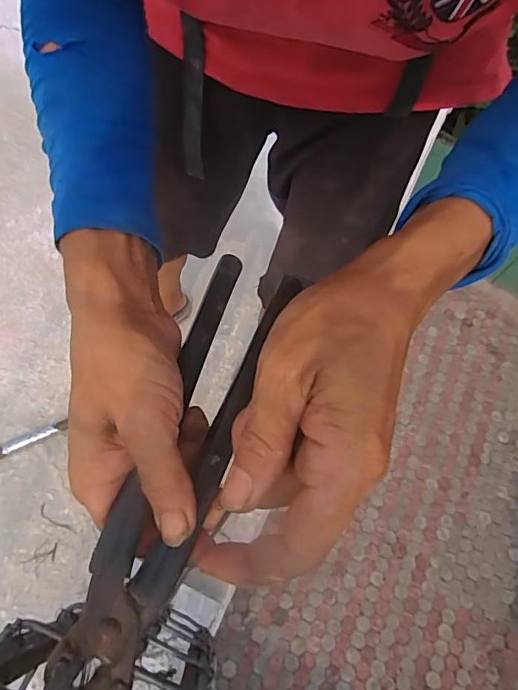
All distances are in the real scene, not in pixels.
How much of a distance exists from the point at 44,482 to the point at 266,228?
814 mm

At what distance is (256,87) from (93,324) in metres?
0.360

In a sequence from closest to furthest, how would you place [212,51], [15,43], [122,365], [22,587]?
[122,365], [212,51], [22,587], [15,43]

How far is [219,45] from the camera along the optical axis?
0.456 m

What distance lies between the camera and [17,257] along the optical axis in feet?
3.784

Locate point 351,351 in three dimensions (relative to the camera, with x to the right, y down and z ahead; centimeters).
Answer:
(3.6, 0.3, 19.2)

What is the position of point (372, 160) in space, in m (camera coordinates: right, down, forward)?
(0.121, -0.199, 0.528)

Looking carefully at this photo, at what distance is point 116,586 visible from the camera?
223mm

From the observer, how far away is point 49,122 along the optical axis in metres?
0.289

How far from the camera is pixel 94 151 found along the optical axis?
27.5 cm

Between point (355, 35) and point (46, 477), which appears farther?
point (46, 477)

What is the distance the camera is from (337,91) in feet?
1.546

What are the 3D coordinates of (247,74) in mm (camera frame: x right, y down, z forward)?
(-12, -265, 474)

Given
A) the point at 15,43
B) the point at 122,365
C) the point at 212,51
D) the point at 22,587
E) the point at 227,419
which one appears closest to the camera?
the point at 122,365

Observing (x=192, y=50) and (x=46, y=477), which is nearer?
(x=192, y=50)

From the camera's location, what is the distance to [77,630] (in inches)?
8.45

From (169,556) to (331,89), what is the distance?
437mm

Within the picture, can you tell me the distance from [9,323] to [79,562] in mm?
554

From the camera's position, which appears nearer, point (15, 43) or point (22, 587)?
point (22, 587)

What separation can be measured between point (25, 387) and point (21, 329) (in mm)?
142

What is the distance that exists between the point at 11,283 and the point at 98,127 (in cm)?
97.0

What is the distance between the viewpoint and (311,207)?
59.9 centimetres

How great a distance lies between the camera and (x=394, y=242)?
0.231 m
